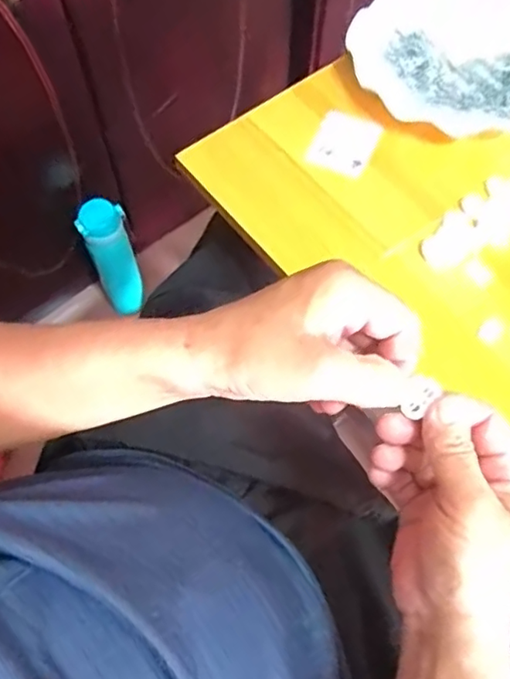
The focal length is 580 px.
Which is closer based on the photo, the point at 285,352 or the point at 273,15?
the point at 285,352

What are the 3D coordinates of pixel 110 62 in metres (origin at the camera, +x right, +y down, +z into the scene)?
(-0.189, -0.350, 0.799)

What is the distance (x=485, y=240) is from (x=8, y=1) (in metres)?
0.52

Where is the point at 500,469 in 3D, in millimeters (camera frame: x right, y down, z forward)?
(129, 70, 302)

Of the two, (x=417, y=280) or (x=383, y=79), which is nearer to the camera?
(x=417, y=280)

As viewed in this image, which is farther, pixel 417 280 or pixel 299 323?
pixel 417 280

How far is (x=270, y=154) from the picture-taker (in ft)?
1.67

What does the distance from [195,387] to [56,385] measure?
77 millimetres

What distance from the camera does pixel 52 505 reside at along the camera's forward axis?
0.943 ft

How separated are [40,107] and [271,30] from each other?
351 millimetres

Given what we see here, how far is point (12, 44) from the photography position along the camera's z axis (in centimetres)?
70.0

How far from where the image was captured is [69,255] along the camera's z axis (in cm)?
92.9

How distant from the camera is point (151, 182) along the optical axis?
978mm

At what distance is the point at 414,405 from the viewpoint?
1.013 ft

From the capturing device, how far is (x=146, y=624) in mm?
239

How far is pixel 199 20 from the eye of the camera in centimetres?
82.1

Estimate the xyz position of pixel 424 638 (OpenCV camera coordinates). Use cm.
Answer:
(8.7, 15.3, 27.8)

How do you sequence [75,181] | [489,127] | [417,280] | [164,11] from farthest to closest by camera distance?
[75,181], [164,11], [489,127], [417,280]

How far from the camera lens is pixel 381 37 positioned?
56.0 centimetres

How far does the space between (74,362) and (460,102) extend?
41.0cm

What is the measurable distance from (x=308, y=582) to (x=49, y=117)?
693 mm

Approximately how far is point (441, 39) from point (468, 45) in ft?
0.08

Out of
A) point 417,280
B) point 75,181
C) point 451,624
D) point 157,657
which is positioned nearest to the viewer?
point 157,657
